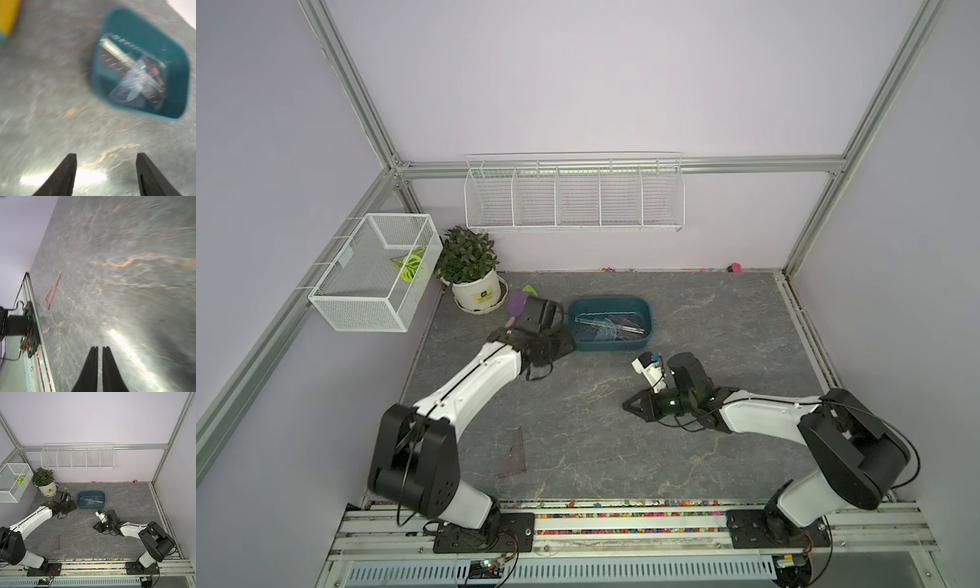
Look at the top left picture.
jaw tips to the box at (133,22) forward along the gripper's axis - 18.4cm
the box at (133,22) side relative to gripper (left/right) - Right
